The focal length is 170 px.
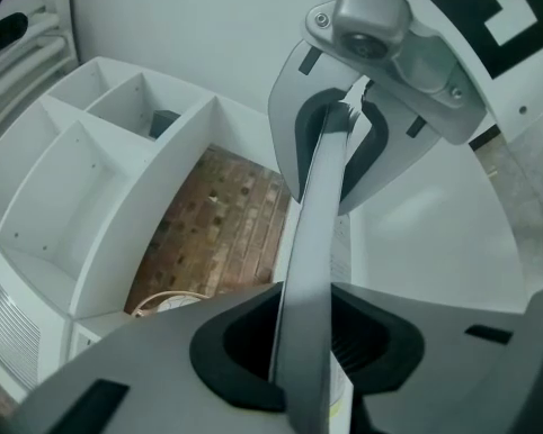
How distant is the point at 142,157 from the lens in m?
0.393

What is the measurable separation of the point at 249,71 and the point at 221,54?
0.145 meters

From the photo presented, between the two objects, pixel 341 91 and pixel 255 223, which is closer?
pixel 341 91

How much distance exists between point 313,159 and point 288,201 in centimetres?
68.9

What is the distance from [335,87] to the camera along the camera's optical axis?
0.220 feet

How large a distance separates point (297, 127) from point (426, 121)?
7.2cm

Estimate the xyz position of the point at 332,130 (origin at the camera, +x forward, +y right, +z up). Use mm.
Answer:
(111, 45, 64)

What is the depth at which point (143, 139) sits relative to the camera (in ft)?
1.166

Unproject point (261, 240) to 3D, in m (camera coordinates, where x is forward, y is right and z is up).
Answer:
(0.692, -0.039, -0.094)

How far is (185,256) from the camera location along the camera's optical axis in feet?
1.899

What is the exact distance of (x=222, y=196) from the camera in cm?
70.1

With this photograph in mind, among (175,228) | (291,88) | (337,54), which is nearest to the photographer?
(337,54)

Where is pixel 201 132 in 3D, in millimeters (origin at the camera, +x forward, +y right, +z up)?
(534, -250, 286)

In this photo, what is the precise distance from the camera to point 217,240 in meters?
0.637

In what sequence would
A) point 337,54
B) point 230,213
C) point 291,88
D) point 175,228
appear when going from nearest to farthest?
point 337,54 < point 291,88 < point 175,228 < point 230,213

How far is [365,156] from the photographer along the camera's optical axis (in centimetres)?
9.2

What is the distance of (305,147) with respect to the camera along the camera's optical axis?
0.334ft

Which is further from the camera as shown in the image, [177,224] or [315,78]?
[177,224]

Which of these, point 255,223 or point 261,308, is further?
point 255,223

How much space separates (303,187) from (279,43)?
71.5 cm

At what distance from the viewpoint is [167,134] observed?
1.250 feet

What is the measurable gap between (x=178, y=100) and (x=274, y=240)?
0.658 m

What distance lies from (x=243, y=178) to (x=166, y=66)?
67.6 cm
